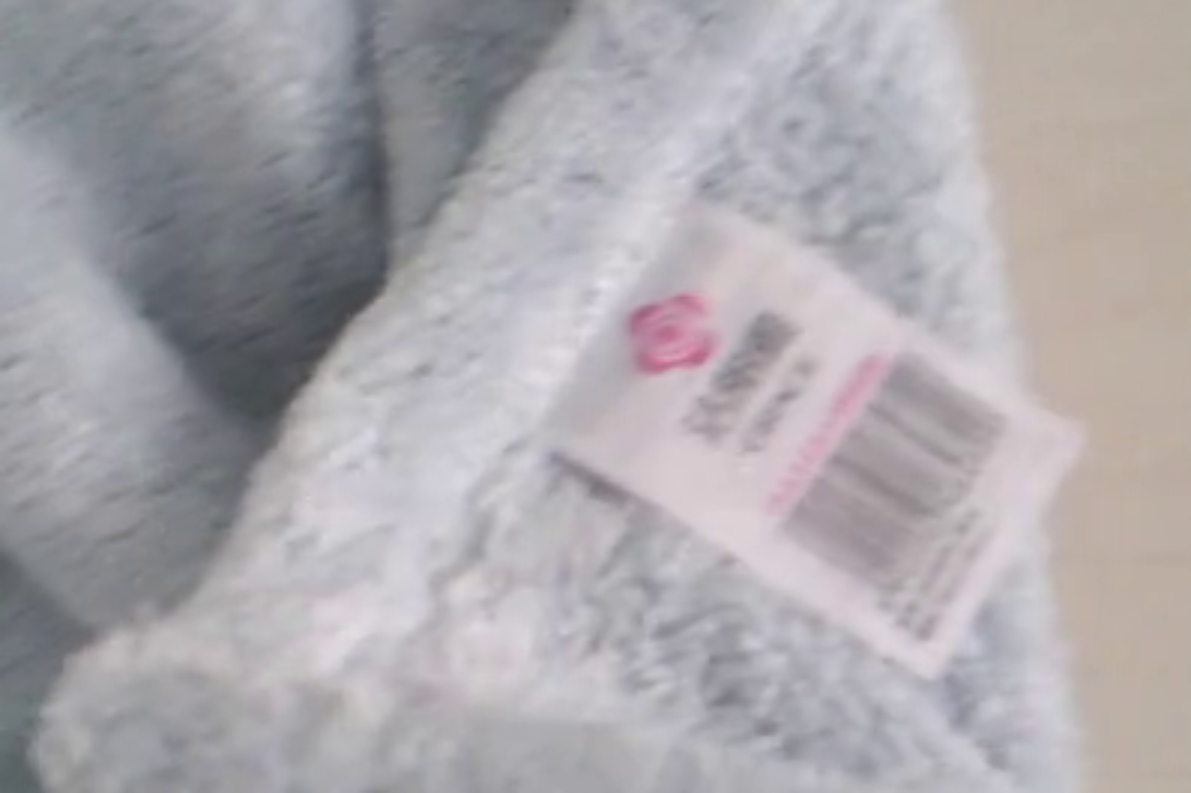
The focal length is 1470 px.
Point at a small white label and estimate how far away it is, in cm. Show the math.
Pixel: (824, 435)
Edge pixels: (626, 319), (1010, 553)
Span in pixels = sqrt((1010 - 626)**2 + (553 - 319)**2) = 450 px
True span ~ 4.3 cm
Depth = focal length * true span / span in pixels = 1470 * 4.3 / 450 = 14.0 cm
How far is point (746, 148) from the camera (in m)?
0.149
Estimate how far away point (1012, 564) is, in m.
0.141
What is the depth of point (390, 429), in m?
0.134
